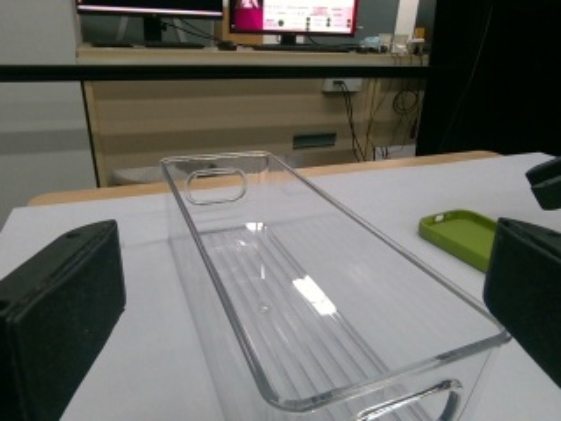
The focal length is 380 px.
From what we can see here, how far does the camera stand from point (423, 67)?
4.579 ft

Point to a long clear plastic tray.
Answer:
(284, 290)

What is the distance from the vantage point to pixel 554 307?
7.6 cm

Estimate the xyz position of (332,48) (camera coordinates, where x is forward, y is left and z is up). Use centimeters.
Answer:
(177.1, -23.7, 75.2)

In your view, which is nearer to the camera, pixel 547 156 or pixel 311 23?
pixel 547 156

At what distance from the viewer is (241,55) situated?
4.672ft

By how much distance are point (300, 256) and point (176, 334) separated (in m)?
0.12

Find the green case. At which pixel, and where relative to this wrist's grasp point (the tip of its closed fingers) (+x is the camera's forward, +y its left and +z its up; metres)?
[460, 235], offset (0.259, -0.168, -0.017)

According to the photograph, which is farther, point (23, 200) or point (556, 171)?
point (23, 200)

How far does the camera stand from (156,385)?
20.0cm

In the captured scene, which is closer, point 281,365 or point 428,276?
point 428,276

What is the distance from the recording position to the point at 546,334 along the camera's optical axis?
0.08 meters

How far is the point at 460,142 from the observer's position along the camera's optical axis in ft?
5.05

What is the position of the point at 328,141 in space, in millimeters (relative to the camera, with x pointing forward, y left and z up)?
(1748, -217, 316)

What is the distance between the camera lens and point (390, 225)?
39.4cm

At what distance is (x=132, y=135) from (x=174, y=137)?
0.513 ft

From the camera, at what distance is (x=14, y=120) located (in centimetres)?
118.8

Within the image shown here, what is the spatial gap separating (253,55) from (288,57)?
14.4 centimetres

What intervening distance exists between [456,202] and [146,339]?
0.38m
